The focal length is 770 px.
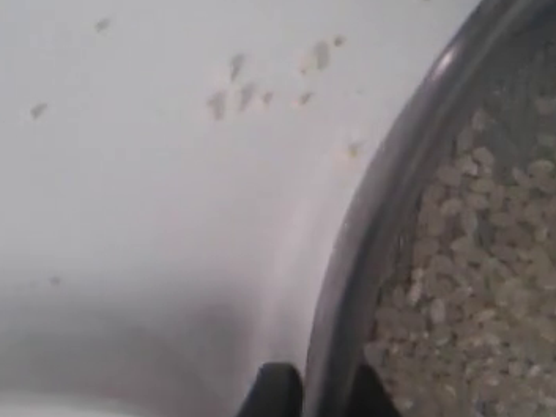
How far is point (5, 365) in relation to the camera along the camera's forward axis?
13.9 cm

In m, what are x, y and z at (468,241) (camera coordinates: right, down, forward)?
(0.035, 0.006, 0.141)

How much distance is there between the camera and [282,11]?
0.143 metres

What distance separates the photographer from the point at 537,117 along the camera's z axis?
0.141 m

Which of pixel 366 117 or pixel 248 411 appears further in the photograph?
pixel 366 117

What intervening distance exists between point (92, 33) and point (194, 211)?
3.7cm

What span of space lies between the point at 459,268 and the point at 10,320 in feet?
0.268

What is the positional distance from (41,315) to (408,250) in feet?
0.221

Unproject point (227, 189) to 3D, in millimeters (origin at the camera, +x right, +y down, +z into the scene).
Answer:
(-9, -3, 143)

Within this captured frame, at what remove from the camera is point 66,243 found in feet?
0.468

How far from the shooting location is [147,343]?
14.3cm

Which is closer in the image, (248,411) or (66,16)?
(248,411)

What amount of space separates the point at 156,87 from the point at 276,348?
0.053 m

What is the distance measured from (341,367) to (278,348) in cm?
3.5

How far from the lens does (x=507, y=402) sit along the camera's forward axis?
144 millimetres

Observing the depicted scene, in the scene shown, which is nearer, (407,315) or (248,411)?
(248,411)

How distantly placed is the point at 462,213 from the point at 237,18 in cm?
5.5

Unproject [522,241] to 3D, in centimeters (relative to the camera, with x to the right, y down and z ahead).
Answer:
(4.5, 0.6, 14.2)

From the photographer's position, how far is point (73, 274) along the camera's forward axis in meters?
0.142

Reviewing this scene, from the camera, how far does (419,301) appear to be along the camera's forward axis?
0.141 metres

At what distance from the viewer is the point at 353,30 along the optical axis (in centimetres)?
14.3
